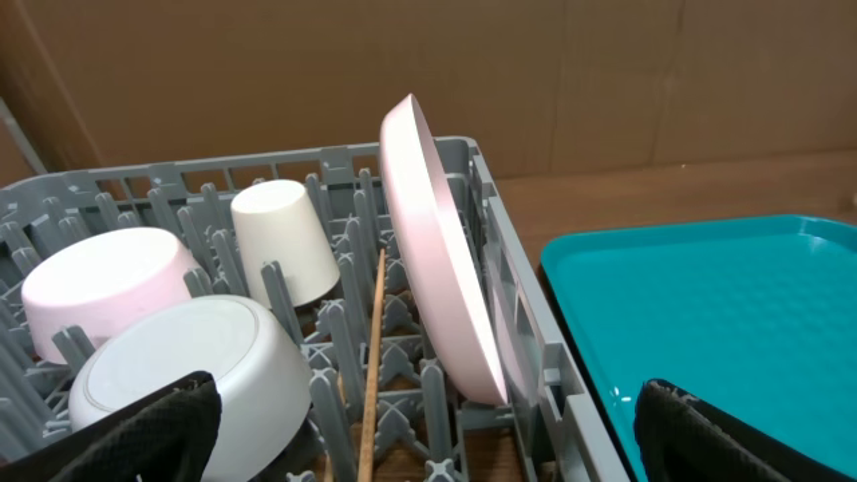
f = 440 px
Question: Would a 6 cm advance of the TCP along its approach vector fall short of the plate at (x=435, y=255)?
Answer: Yes.

Question: If the hand keeps moving straight where it points, how far until the fingertips are level with the chopstick at (x=371, y=362)?
Answer: Roughly 15.7 cm.

Question: how far is the chopstick at (x=371, y=362) off the gripper centerline, left or right?
Answer: Left 3.9 cm.

